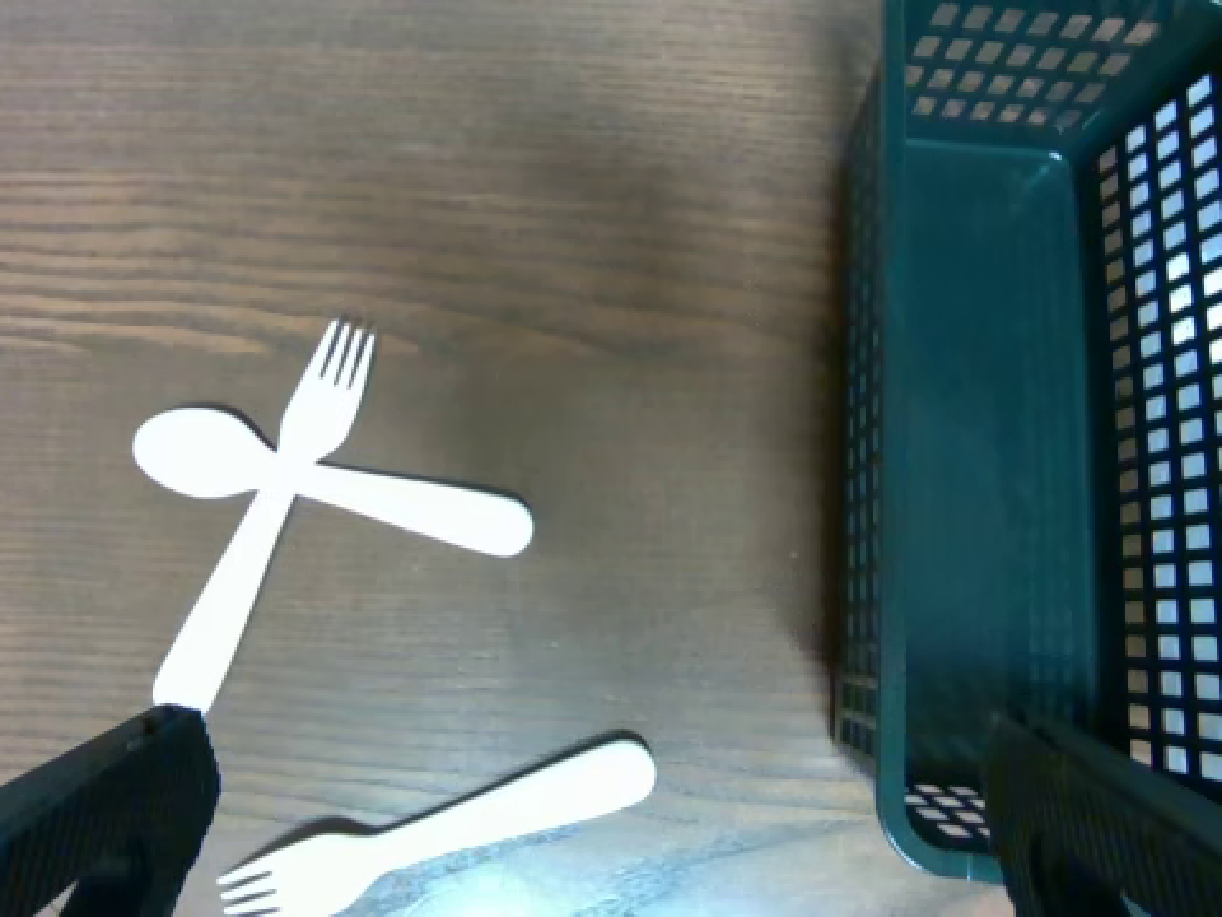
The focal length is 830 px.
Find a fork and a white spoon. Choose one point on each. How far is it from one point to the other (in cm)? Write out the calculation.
Fork: pixel (322, 406), depth ≈ 33.0 cm
White spoon: pixel (204, 457), depth ≈ 32.4 cm
Difference in the image plane ≈ 4.9 cm
Depth difference = 33.0 - 32.4 = 0.6 cm
Straight-line distance = √(difference in the image plane² + depth difference²) = √(4.9² + 0.6²) = 4.9 cm
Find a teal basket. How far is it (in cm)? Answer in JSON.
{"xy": [1080, 584], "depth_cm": 32.3}
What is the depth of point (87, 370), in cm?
33.1
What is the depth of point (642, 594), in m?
0.319
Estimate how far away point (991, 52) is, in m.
0.314
